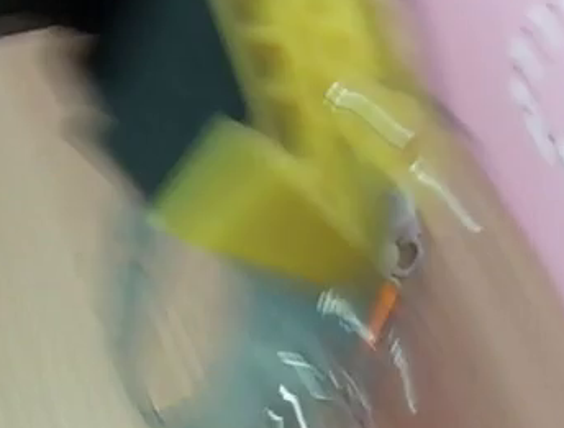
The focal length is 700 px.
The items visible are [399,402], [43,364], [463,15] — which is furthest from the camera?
[463,15]

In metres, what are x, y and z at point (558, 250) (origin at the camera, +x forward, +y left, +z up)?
(0.698, -0.298, -0.032)

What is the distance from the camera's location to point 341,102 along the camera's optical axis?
11.7 centimetres

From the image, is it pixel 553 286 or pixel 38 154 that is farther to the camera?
pixel 553 286

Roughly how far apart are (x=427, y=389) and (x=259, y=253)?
0.437m

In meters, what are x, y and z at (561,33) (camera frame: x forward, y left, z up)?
(0.664, -0.297, 0.196)

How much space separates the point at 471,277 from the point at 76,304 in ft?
1.171

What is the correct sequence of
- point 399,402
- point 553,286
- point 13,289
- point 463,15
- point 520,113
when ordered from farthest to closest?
point 463,15
point 520,113
point 553,286
point 399,402
point 13,289

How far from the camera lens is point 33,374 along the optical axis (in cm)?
41.9

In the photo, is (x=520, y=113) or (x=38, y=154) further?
(x=520, y=113)

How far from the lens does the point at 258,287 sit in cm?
14.0

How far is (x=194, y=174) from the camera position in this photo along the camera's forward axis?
0.120 metres

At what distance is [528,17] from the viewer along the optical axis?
0.699 meters

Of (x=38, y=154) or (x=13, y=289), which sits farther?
(x=38, y=154)

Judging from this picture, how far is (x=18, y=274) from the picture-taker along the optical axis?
461 mm

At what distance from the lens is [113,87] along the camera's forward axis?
0.133 m

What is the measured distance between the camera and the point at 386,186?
0.121 m

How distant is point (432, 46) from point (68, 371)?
1.989 feet

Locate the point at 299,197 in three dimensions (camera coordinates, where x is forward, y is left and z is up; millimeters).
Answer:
(111, -3, 3)

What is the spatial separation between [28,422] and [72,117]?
0.282 metres

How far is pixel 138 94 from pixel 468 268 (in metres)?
0.548

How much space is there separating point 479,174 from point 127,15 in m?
0.654

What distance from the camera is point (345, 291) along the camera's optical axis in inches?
5.10
